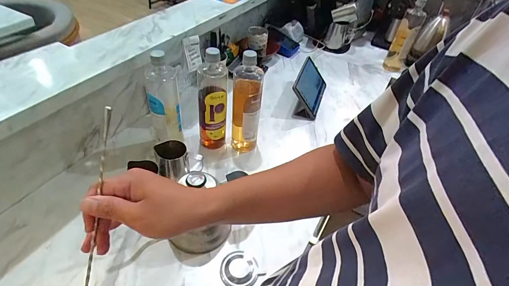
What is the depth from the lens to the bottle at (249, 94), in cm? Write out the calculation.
Edges: (248, 49), (245, 152)
Real span across the line of sight ≈ 25.4 cm
Apparent span = sqrt((248 - 245)^2 + (152 - 49)^2) = 103 px
Focal length ≈ 300 px
Depth = focal length * real span / apparent span = 300 * 25.4 / 103 = 74.0 cm
